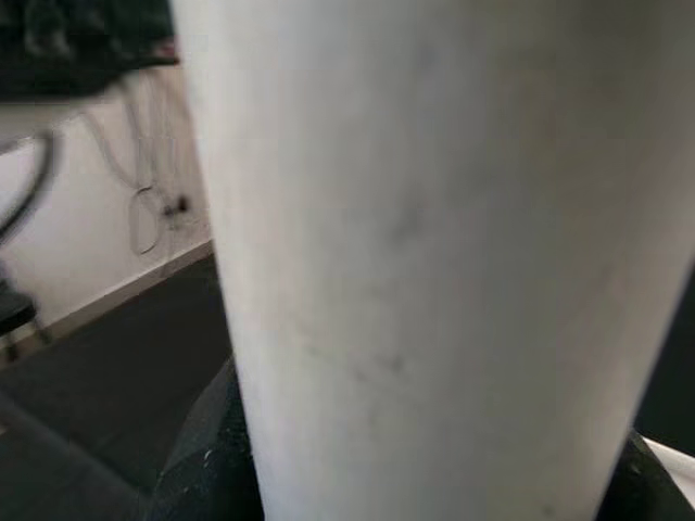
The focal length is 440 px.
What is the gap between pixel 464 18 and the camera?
38 millimetres

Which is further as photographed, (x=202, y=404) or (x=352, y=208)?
(x=202, y=404)

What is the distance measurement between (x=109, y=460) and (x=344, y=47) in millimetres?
333

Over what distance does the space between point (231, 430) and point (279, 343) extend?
0.02 meters

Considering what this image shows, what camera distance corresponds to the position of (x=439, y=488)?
0.183ft

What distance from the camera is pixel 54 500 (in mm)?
266

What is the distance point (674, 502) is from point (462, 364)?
1.63 inches

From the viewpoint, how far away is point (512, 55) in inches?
1.49

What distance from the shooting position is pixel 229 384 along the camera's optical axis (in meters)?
0.07

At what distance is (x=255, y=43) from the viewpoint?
0.138ft

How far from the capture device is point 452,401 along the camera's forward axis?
0.05m

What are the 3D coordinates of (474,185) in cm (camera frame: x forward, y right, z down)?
(4.2, 1.2, -0.7)

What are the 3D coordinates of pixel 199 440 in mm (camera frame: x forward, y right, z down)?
(64, -22, 27)

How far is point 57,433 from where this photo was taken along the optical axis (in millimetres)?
308

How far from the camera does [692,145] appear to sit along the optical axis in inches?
1.76

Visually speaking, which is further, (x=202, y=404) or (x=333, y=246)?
(x=202, y=404)

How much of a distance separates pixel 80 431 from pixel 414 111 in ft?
1.18

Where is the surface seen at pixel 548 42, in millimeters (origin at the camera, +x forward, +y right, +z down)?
(38, 17, -18)

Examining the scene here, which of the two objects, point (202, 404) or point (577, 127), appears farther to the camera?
point (202, 404)

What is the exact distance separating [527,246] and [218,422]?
0.162ft
